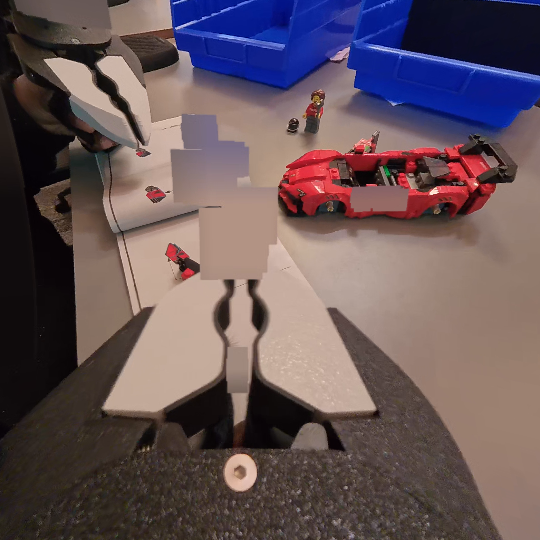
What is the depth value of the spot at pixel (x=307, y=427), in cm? about 6.0 cm
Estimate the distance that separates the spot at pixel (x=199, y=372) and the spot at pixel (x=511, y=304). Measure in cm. about 23.1 cm
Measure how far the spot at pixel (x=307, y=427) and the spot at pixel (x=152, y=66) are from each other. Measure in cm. about 58.2 cm
